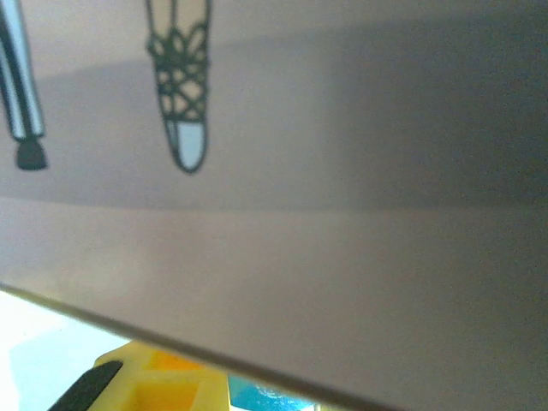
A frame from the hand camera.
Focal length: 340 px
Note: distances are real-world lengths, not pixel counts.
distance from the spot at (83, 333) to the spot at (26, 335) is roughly 74 mm
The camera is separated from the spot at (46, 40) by 32 mm.
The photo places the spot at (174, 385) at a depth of 57 mm.
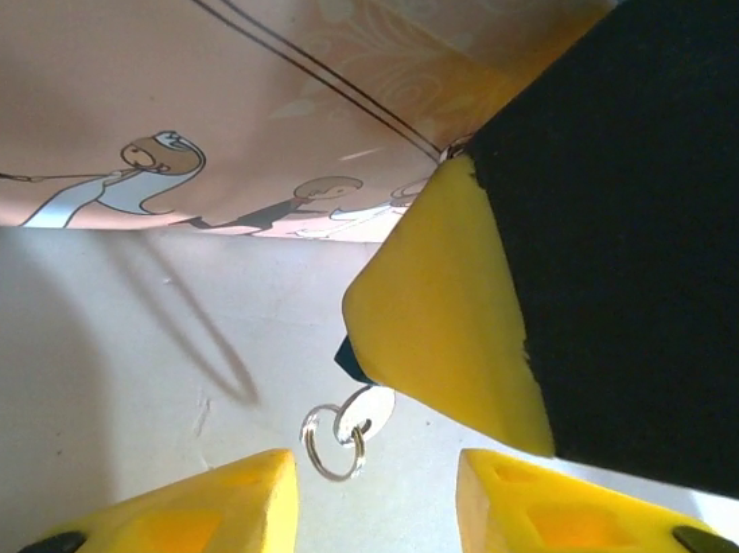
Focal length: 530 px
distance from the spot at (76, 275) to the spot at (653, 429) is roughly 89 mm
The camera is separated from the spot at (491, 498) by 71 mm.
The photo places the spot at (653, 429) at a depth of 50 mm.
